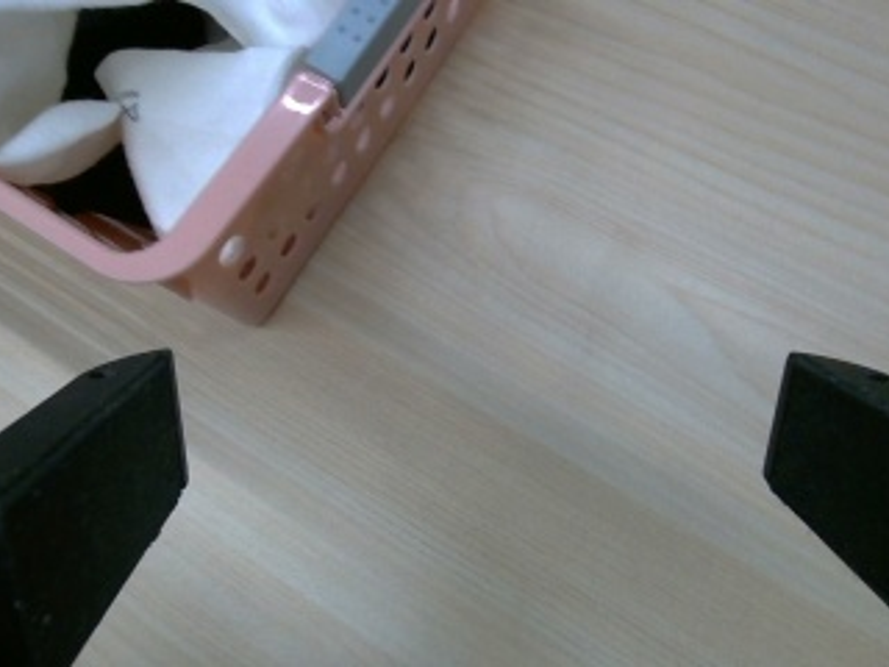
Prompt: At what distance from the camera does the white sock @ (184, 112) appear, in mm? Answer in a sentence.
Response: The white sock @ (184, 112) lies at roughly 187 mm from the camera.

